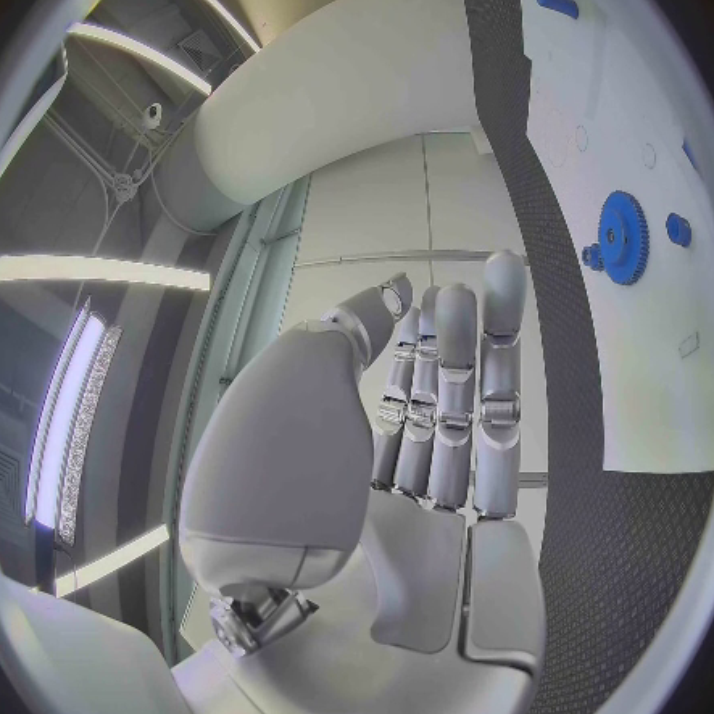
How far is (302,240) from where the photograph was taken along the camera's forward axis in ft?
4.55

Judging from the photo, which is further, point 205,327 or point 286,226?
point 286,226

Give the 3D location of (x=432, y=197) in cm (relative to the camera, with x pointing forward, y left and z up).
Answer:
(111.9, -44.5, 74.8)

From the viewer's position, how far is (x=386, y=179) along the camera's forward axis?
4.132ft

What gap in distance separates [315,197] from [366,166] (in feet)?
1.37

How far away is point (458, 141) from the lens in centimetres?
113.3

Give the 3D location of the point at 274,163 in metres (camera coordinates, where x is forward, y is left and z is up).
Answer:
(1.166, 0.527, 1.015)

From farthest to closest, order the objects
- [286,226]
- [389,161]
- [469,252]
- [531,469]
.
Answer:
[286,226]
[389,161]
[469,252]
[531,469]

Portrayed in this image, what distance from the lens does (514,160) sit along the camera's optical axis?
0.28 metres

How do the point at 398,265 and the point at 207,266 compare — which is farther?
the point at 207,266

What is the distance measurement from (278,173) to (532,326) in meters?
1.65

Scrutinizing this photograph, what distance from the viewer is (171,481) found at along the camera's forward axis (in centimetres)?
109.8

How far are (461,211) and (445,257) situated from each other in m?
0.27

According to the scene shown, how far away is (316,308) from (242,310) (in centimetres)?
103.6

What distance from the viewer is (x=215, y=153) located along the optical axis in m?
1.00

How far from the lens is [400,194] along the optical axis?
47.14 inches

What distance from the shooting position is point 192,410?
4.465 feet

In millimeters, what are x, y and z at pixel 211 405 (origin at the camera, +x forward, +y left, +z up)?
(1519, 1167, -308)

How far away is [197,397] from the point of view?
54.61 inches

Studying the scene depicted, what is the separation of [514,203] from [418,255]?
2.584 feet

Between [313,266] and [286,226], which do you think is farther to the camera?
[286,226]

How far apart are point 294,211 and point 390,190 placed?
122.4 cm

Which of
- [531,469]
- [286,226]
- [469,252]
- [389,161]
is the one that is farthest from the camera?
[286,226]
